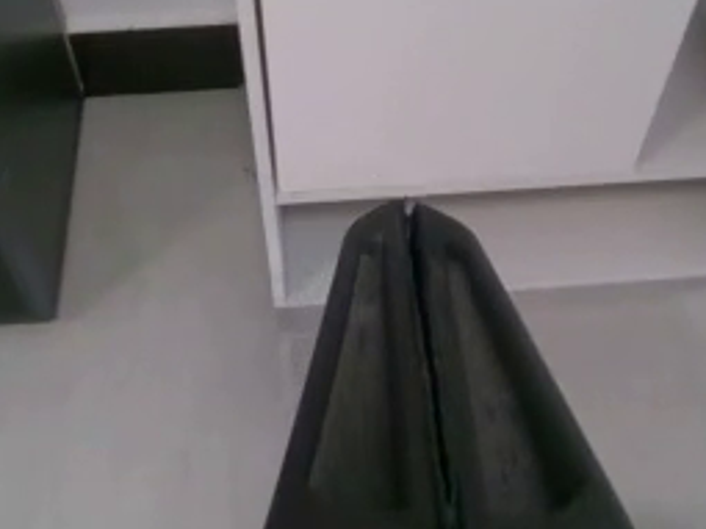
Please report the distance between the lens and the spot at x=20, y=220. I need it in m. Approx. 0.620 metres.
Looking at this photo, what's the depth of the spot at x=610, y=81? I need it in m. Approx. 0.530 metres.
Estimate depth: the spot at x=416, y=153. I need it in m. Approx. 0.565 metres.
